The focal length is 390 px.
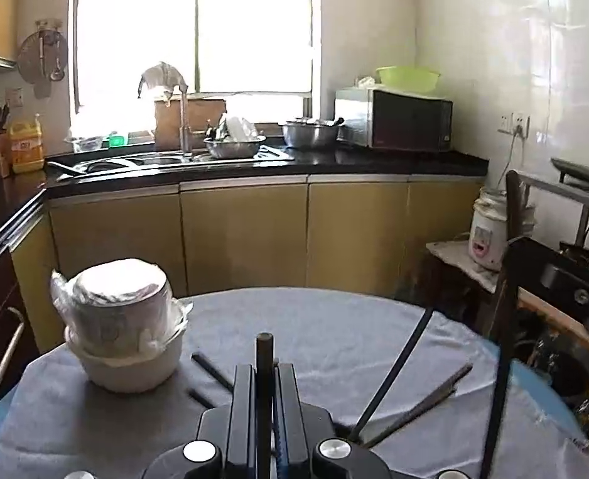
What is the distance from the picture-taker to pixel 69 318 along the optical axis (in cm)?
43.6

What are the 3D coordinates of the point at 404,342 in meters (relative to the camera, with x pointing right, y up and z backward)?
(0.195, -0.175, -0.638)

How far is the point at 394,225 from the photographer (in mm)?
1460

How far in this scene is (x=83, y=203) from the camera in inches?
41.22

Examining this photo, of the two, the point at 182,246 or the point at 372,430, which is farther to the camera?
the point at 182,246

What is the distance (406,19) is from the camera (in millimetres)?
1801

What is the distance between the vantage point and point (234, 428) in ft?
0.287

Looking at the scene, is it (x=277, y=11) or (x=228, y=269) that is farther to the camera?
(x=277, y=11)

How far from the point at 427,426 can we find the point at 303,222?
940mm

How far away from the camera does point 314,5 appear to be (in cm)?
166.3

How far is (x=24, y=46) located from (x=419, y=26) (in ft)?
6.355

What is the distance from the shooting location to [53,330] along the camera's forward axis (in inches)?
36.09

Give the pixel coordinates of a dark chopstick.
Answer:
(262, 474)

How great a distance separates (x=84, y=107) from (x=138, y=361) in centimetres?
149.9

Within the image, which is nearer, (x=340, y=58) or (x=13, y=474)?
(x=13, y=474)

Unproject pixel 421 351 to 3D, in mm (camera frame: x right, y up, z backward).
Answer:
(219, -184, -612)

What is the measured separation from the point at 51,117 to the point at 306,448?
176.9cm

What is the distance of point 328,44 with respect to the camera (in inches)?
67.78

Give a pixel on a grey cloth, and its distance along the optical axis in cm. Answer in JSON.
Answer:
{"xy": [321, 342], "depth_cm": 62.9}
